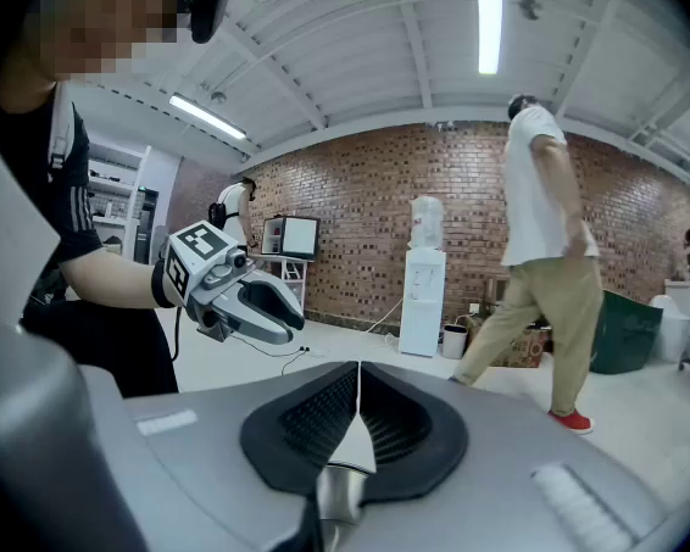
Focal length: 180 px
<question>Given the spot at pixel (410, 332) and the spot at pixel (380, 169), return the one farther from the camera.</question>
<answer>the spot at pixel (380, 169)</answer>
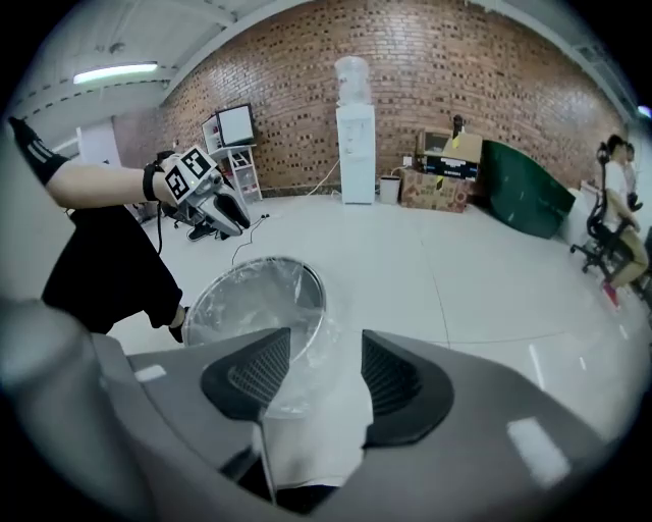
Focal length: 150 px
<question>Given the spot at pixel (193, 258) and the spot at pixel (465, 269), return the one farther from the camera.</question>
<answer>the spot at pixel (193, 258)</answer>
